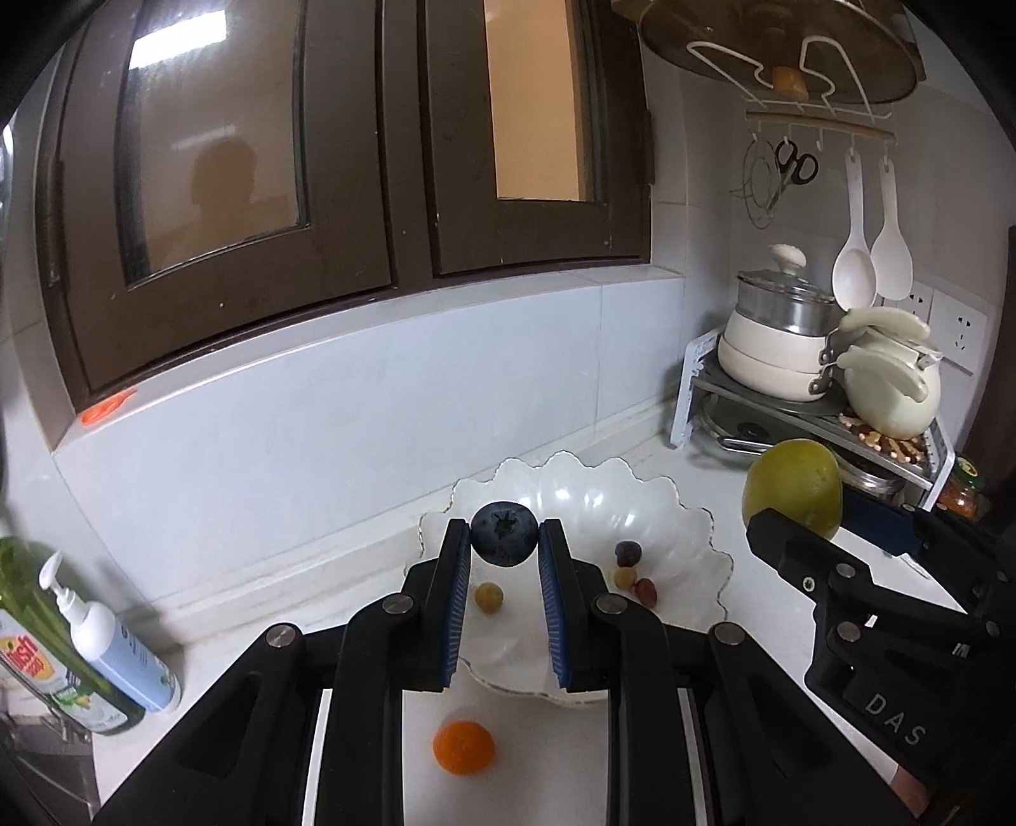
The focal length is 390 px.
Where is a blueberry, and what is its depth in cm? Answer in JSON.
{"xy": [502, 528], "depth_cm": 12.0}
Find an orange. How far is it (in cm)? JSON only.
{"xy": [463, 746], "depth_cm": 20.3}
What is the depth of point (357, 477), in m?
0.346
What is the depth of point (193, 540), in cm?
26.7
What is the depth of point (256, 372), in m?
0.256
